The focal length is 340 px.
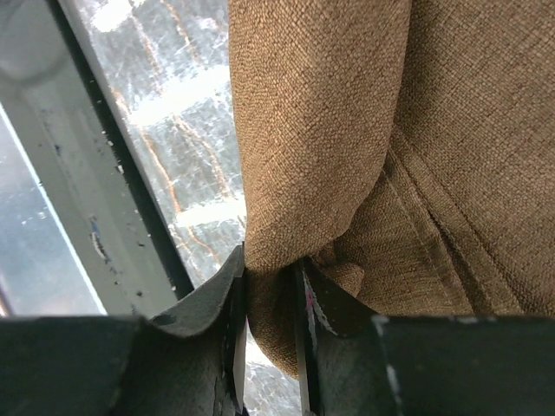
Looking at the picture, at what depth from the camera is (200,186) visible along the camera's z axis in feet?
0.614

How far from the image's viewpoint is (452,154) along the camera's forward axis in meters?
0.110

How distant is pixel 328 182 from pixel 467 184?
0.048 meters

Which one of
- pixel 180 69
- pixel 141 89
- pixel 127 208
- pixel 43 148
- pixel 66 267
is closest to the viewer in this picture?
pixel 180 69

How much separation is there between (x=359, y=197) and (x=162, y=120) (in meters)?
0.122

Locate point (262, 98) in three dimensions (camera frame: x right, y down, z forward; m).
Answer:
(-0.004, -0.032, 0.098)

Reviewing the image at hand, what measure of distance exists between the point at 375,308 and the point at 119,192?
18.2 centimetres

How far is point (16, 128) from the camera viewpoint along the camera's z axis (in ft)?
0.887

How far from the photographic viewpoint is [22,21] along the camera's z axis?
21.5 centimetres

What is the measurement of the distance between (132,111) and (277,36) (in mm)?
136

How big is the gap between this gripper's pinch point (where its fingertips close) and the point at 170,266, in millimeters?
114

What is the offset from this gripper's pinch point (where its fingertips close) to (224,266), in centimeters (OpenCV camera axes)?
(-1.6, 0.0, -2.9)

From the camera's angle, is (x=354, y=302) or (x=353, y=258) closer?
(x=354, y=302)

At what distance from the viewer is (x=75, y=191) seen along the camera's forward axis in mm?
259

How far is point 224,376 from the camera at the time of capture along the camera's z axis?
0.077m

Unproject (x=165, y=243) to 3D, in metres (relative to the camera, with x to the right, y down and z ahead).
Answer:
(-0.075, 0.023, 0.231)

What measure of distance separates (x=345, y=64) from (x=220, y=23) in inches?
3.20

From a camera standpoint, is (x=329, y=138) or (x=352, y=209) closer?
(x=329, y=138)

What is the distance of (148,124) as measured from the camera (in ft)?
0.627

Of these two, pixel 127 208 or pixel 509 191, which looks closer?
pixel 509 191

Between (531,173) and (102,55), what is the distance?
21.1 cm

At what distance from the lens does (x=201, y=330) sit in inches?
2.45

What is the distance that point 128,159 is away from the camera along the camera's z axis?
216 mm

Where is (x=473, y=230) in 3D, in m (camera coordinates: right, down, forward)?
(0.067, 0.007, 0.114)

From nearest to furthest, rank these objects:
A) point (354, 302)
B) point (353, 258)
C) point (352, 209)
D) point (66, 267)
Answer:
point (354, 302), point (352, 209), point (353, 258), point (66, 267)

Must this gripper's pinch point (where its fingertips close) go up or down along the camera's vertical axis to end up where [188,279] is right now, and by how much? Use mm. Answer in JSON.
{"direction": "down", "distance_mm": 28}

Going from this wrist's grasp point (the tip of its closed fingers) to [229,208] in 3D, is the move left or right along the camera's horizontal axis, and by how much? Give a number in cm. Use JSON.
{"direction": "left", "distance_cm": 2.3}
